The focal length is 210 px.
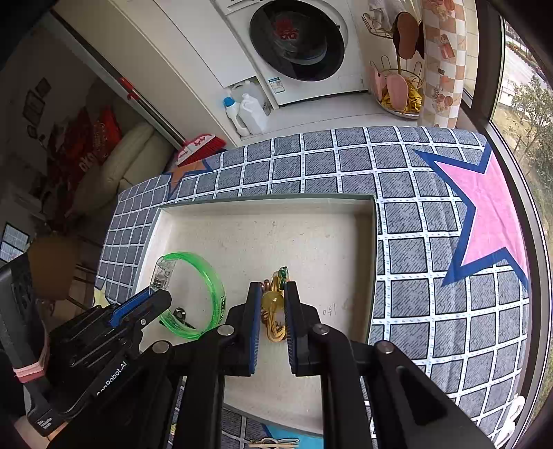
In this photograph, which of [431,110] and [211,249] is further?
[431,110]

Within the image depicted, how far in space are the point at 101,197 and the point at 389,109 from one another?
1712 mm

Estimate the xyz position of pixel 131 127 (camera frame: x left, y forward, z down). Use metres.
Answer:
(0.933, 1.061, -0.725)

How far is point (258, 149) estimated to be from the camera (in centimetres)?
28.8

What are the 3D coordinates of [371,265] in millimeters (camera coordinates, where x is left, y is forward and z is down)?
(-86, 166, 25)

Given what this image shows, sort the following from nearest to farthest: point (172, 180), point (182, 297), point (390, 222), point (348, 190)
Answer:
point (390, 222) → point (348, 190) → point (182, 297) → point (172, 180)

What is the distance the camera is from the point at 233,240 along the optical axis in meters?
0.25

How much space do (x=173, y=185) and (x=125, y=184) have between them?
0.85m

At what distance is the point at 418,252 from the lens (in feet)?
0.54

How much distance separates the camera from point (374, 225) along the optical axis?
0.16 meters

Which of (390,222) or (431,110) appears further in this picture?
(431,110)

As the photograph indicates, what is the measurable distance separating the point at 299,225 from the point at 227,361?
17.3 centimetres

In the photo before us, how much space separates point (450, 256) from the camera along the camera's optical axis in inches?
5.80

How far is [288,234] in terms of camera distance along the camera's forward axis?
22.3cm

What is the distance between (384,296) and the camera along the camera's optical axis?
0.17 meters

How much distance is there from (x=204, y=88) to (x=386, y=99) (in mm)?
985

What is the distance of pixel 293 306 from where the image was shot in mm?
93
